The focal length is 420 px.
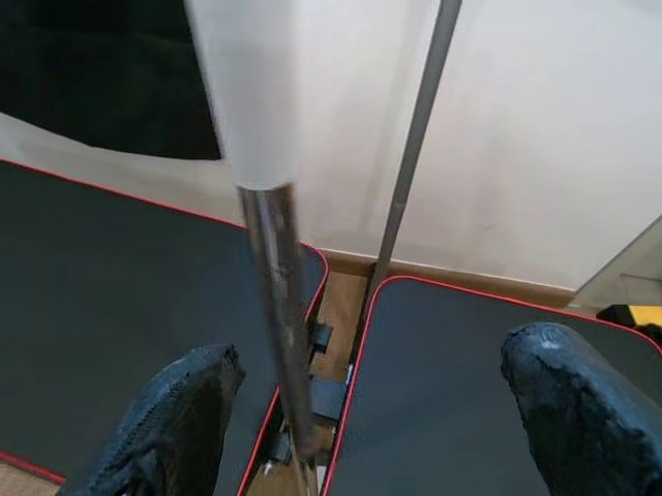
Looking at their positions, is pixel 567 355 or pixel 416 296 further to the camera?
pixel 416 296

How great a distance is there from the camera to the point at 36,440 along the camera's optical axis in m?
0.336

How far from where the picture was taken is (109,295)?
1.329 ft

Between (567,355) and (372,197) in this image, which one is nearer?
(567,355)

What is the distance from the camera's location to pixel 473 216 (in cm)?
85.6

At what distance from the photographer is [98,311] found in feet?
1.298

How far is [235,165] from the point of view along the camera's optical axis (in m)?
0.095

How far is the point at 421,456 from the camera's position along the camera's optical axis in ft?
1.070

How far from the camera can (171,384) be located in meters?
0.077

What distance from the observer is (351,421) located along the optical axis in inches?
13.30

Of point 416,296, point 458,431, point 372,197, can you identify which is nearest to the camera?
point 458,431

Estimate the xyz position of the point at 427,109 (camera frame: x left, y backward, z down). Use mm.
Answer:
(-106, -461, -149)

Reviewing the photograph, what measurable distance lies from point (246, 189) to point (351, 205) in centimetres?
80.6

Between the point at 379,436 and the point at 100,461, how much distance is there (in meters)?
0.301

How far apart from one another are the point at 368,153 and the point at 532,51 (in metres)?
0.300

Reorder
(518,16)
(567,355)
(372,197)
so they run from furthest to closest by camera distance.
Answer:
1. (372,197)
2. (518,16)
3. (567,355)

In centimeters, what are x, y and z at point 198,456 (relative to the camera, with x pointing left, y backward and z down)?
(2.5, -7.8, 3.9)

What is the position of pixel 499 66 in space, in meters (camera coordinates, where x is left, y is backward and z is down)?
(-0.226, -0.566, -0.241)

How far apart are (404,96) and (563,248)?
1.709 feet

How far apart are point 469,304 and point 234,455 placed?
0.245 m

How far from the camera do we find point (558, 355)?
77mm

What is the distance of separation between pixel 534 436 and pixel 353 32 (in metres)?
0.577
